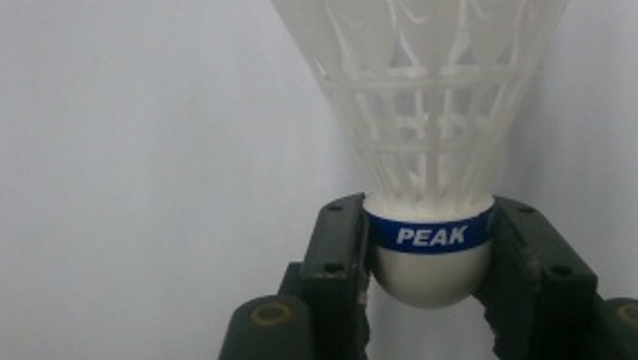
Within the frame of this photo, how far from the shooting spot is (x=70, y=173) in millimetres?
145

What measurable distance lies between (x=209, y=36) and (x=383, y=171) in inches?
3.48

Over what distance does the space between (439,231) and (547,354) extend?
0.03 metres

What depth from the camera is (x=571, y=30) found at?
0.476 ft

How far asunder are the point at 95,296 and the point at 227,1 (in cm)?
9.2

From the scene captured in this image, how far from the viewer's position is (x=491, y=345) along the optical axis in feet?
0.45

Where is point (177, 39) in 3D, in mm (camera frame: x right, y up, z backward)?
(-40, 40, -148)

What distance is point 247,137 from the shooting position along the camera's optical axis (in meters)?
0.14

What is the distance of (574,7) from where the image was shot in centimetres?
14.6

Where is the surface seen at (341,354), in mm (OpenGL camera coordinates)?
(3, -26, -71)

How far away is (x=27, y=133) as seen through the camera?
0.15m

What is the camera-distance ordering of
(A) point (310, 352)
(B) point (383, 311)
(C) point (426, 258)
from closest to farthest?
(A) point (310, 352), (C) point (426, 258), (B) point (383, 311)

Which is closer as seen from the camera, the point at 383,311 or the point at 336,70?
the point at 336,70

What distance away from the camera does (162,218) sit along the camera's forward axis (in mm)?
144

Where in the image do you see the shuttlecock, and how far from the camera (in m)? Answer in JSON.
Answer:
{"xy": [430, 112], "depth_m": 0.071}

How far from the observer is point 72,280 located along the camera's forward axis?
14.3 cm

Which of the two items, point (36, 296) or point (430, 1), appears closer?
point (430, 1)

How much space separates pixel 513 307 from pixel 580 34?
10.8 cm
